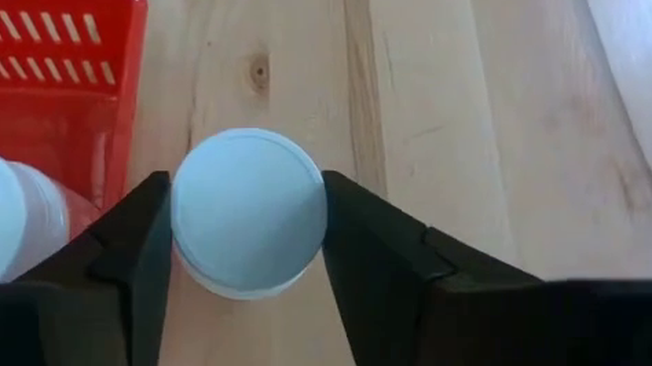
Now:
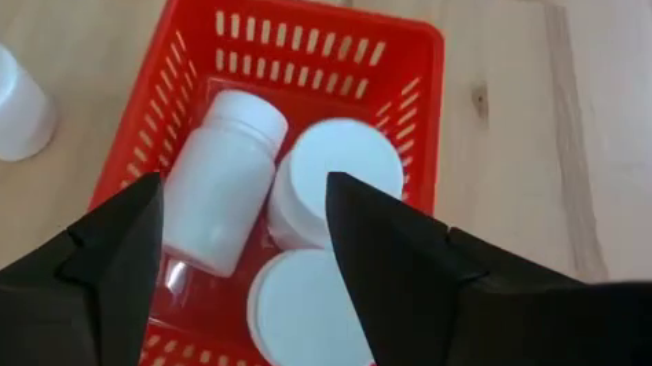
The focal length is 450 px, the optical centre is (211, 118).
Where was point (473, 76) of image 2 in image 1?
[254, 44]
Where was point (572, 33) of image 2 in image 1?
out of view
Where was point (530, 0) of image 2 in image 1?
out of view
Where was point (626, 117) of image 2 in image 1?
[425, 70]
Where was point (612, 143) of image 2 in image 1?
[409, 104]
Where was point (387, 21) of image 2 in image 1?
out of view
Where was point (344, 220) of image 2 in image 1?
on the gripper
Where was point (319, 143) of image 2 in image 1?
out of view
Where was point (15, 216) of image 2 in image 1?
out of view
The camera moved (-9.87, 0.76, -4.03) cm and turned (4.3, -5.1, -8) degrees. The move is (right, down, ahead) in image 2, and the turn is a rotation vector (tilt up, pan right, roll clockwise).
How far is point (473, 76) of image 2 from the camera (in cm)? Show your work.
Match in image 1: (254, 44)
Lens distortion: small
With the camera's turn undone = (254, 44) rotated by (-4.3, 5.1, 8) degrees = (302, 87)
Disparity in x = 302 - 473 = -171 px
Pixels from centre = 302 - 211 = 91 px
Depth = (focal length × move right - pixels from centre × move ahead) / disparity = (450 × (-9.87) - 91 × (-4.03)) / (-171) = (-4441.5 - (-366.73)) / (-171) = -4074.77 / (-171) = 23.8 cm
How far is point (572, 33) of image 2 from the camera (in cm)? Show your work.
Match in image 1: out of view, so can't triangulate
Depth ≈ 24.0 cm
